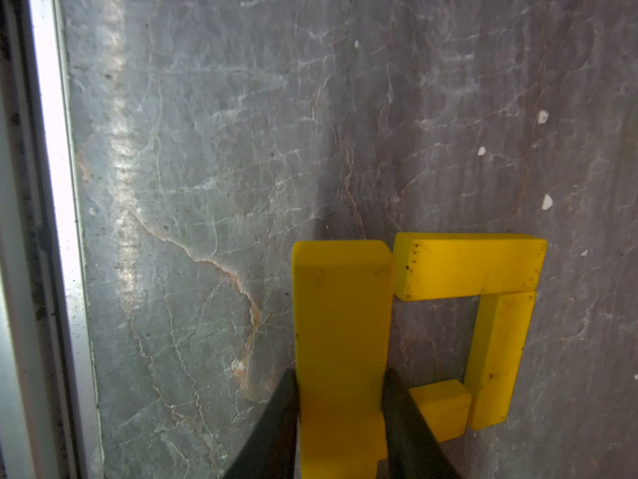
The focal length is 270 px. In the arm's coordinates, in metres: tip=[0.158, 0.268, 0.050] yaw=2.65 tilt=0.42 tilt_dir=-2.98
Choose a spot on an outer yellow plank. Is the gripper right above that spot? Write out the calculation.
Outer yellow plank: pixel (444, 265)
Going straight down, the gripper lands at: (339, 387)
Error right in the picture ≈ 0.064 m
Error up in the picture ≈ 0.029 m
Picture right, in the arm's axes = (cos(yaw), sin(yaw)) = (cos(2.65), sin(2.65)) = (-0.882, 0.472)
Picture up, in the arm's axes = (-sin(yaw), cos(yaw)) = (-0.472, -0.882)
Move = error right · picture right + error up · picture up = 0.064 · (-0.882, 0.472) + 0.029 · (-0.472, -0.882) = (-0.070, 0.005) m
Target = tip + move = (0.158, 0.268) + (-0.070, 0.005) = (0.088, 0.273) m
Distance to move = √((-0.070)² + 0.005²) = 0.070 m
Lined up (within 0.02 m)? 0.070 ≥ 0.02, so no
